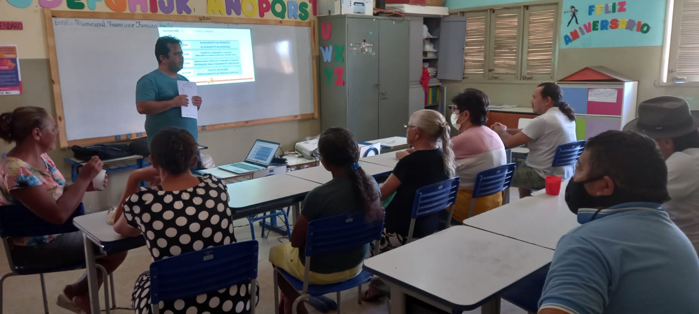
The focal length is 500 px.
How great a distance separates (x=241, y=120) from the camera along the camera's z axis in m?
5.46

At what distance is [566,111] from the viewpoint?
3.66m

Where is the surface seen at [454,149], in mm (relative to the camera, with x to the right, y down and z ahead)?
(637, -44, 3021)

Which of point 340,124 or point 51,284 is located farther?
point 340,124

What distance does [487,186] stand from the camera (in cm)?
286

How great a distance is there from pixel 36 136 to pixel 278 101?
3.56m

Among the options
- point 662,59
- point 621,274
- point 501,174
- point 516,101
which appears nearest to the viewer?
point 621,274

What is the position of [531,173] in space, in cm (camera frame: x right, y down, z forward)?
(137, 13, 373)

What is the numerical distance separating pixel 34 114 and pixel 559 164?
324 cm

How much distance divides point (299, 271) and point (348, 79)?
3.98 metres

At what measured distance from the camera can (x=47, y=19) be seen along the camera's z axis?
160 inches

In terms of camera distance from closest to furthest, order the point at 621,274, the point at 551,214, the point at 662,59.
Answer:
the point at 621,274, the point at 551,214, the point at 662,59

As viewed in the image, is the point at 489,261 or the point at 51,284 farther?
the point at 51,284

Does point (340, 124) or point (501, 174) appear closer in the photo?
point (501, 174)

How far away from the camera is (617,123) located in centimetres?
517

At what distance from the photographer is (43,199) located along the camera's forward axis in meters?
2.20

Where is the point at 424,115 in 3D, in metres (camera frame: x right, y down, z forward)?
(0.40, -0.22, 2.63)

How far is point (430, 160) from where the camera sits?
256cm

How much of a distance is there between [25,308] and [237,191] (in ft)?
4.62

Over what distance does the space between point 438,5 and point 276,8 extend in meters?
2.68

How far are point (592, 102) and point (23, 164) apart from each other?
16.8 ft

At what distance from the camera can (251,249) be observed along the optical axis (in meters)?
1.78

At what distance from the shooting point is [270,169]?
12.6 feet
